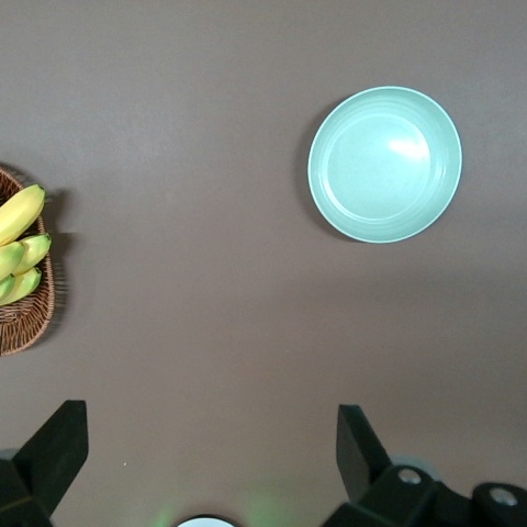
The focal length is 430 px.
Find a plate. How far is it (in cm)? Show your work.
Pixel: (385, 156)
Opposite edges: (385, 86), (385, 242)
Span in pixels = 242 - 86 = 156 px
True span: about 19.9 cm
Distance = focal length * true span / span in pixels = 430 * 19.9 / 156 = 54.9 cm
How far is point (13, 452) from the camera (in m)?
0.687
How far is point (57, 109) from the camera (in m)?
0.565
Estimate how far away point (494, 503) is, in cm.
9.4
